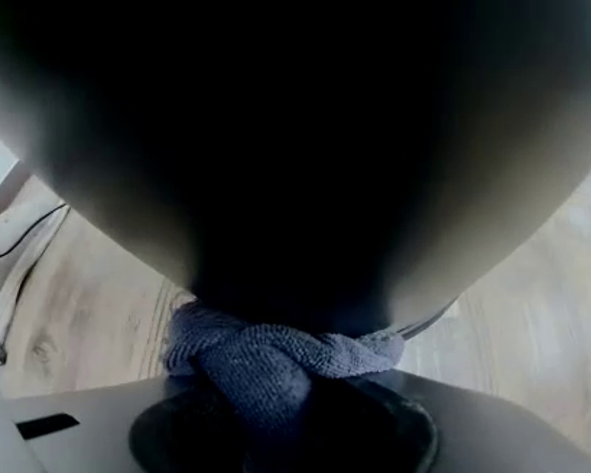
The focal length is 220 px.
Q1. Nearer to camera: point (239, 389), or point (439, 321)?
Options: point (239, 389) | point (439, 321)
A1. point (239, 389)

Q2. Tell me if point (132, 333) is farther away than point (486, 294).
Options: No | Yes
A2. Yes

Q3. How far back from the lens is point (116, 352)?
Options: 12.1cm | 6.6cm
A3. 12.1cm

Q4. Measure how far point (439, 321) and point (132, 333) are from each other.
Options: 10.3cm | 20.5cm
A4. 20.5cm

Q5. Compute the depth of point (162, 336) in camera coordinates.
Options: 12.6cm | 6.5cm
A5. 12.6cm

